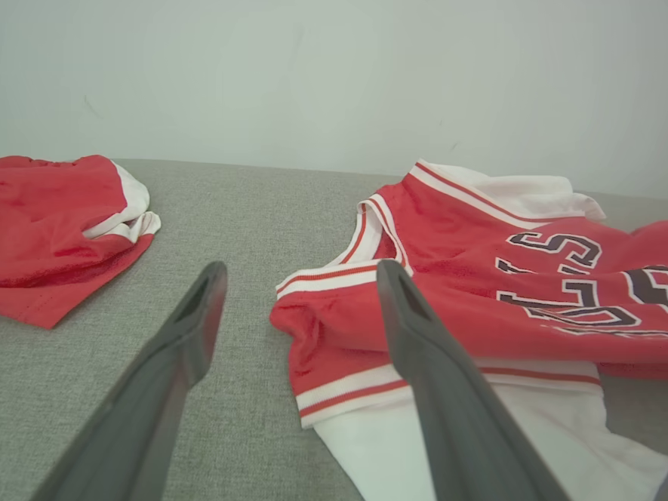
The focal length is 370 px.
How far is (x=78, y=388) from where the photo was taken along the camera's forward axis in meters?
0.17

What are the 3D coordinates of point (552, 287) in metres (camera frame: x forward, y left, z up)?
(0.249, -0.142, -0.025)

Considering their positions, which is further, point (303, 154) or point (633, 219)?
point (303, 154)

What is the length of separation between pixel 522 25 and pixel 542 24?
29mm

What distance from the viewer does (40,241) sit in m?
0.24

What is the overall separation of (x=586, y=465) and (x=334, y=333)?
13.7 cm

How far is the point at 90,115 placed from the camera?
55.2 centimetres

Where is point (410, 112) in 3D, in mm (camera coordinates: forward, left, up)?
(603, -122, 222)

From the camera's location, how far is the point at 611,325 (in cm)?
21.1

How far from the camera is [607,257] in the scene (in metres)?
0.28

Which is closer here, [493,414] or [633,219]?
[493,414]

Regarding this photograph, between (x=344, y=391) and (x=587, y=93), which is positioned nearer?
(x=344, y=391)

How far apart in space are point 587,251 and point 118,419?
0.31 metres

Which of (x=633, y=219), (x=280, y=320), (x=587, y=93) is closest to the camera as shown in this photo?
(x=280, y=320)

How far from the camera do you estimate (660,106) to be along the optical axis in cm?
63.5

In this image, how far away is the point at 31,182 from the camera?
0.30m

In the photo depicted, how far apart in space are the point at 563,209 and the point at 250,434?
0.31 meters

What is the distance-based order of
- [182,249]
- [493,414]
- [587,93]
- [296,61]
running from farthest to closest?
[587,93] → [296,61] → [182,249] → [493,414]

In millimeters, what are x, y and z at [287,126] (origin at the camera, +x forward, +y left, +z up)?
(595, 76, 202)

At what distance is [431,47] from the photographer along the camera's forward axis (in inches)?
22.02

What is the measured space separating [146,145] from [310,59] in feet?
0.99

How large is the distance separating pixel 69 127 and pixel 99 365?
1.805 ft

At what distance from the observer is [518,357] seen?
19.0 cm
